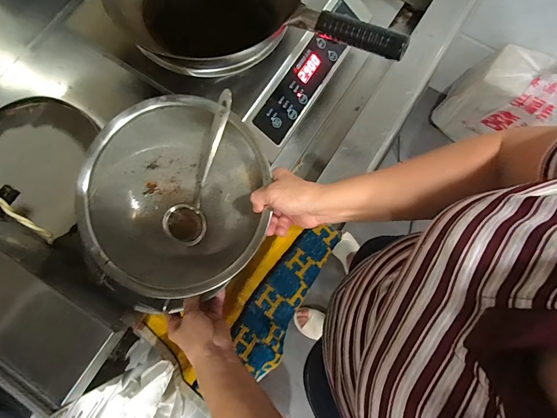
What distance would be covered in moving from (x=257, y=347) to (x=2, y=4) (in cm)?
80.3

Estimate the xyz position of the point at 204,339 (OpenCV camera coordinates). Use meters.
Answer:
(-0.095, 0.167, 0.425)

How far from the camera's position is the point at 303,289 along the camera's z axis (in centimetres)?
52.0

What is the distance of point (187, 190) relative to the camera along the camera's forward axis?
54.0 cm

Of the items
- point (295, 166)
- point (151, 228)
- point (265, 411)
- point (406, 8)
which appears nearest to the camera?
point (265, 411)

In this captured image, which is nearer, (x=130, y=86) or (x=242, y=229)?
(x=242, y=229)

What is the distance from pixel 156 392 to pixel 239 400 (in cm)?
16.4

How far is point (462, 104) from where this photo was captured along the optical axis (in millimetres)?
1195

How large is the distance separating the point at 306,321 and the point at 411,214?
0.900m

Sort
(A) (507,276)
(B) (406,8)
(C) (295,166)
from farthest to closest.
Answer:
1. (B) (406,8)
2. (C) (295,166)
3. (A) (507,276)

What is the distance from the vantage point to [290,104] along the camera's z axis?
566mm

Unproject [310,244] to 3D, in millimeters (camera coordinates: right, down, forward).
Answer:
(50, 56, 536)

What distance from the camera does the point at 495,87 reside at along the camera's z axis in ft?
3.601

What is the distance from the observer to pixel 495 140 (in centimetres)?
34.5

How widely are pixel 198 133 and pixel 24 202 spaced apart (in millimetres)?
650

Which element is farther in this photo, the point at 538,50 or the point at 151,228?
the point at 538,50

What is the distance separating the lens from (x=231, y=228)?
20.26 inches

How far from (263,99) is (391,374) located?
44.3cm

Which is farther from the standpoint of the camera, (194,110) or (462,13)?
(462,13)

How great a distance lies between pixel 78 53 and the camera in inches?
25.43

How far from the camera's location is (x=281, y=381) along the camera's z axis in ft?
3.797

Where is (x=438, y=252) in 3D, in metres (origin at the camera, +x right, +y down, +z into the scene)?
(0.112, 0.030, 0.240)

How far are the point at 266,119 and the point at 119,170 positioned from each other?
0.246m
